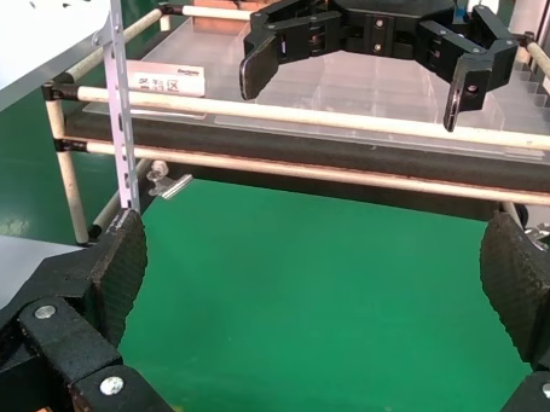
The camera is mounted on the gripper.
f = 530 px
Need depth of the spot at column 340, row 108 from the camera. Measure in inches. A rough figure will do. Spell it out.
forty-three inches
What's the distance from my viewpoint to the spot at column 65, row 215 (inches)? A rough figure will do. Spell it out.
eighty-three inches
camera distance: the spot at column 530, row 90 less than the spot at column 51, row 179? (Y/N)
Y
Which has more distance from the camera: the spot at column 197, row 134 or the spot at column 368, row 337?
the spot at column 197, row 134
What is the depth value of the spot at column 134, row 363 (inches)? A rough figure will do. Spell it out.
twenty-two inches
